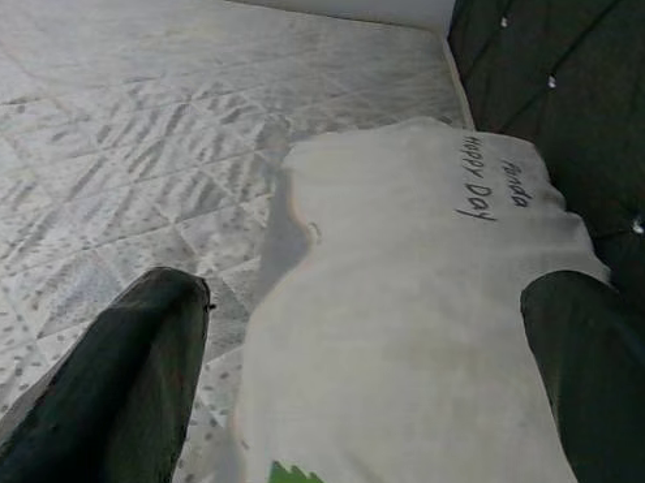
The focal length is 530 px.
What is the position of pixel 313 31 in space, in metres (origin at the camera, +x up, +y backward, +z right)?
(0.476, -1.220, -0.021)

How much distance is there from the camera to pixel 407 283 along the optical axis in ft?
1.236

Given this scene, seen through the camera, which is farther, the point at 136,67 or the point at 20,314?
the point at 136,67

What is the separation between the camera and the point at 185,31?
44.82 inches

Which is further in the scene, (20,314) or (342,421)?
(20,314)

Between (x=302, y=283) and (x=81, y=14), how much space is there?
1.016 meters

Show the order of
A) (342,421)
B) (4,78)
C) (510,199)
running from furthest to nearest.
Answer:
1. (4,78)
2. (510,199)
3. (342,421)

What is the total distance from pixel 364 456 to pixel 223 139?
0.624m

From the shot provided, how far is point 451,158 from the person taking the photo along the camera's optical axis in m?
0.511

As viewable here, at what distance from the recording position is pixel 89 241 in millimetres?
620

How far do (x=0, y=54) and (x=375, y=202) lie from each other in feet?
2.775

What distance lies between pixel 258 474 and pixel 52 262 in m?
0.394

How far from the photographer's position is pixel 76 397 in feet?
0.200

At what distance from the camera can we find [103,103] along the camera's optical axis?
0.866 m

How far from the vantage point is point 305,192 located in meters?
0.532

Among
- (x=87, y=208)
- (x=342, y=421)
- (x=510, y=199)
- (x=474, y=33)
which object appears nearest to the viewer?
(x=342, y=421)

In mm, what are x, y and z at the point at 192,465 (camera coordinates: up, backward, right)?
(-188, -442, -109)

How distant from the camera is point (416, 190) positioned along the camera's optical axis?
46.3 centimetres

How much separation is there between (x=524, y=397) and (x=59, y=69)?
0.937 meters

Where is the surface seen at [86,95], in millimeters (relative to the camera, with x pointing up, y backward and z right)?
(238, -879, -386)

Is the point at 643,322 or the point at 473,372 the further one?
the point at 473,372

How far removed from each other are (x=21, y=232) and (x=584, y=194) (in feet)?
2.035

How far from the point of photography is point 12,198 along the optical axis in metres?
0.662
